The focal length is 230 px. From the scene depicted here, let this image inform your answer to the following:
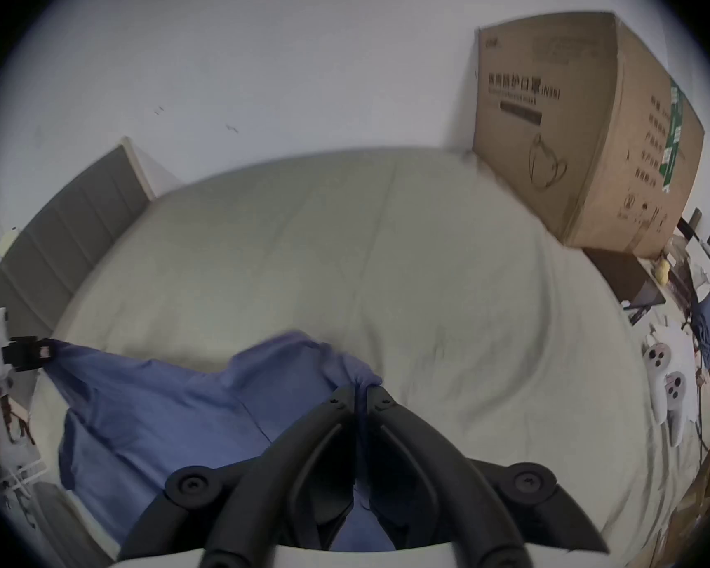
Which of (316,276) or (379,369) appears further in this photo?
(316,276)

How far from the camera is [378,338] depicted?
0.863ft

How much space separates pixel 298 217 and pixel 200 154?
0.77 meters

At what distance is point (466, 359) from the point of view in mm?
232

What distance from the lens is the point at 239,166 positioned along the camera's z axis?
841 mm

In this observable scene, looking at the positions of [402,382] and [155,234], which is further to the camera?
[155,234]

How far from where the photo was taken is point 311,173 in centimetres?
63.3

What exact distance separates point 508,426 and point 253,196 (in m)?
0.70

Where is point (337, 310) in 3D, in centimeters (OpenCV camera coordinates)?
(-2.2, 3.4, 29.4)

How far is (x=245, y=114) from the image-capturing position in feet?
2.23

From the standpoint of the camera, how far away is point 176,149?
74.2 cm

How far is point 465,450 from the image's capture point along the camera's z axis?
0.554ft

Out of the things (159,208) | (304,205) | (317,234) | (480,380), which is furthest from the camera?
(159,208)

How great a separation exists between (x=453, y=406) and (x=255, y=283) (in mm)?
314

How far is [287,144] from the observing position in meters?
0.79

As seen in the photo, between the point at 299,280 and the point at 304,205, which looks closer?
the point at 299,280

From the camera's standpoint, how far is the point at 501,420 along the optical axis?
0.593 ft

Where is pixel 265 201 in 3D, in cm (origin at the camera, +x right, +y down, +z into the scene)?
(-22.3, -20.7, 53.9)

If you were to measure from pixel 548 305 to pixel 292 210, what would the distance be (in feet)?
1.66

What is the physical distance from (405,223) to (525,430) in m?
0.36

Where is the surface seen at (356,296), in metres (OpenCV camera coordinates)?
(0.001, 0.017, 0.306)

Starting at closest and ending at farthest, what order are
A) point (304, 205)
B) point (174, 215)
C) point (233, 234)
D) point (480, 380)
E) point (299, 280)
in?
point (480, 380), point (299, 280), point (233, 234), point (304, 205), point (174, 215)

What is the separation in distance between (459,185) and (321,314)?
0.47m
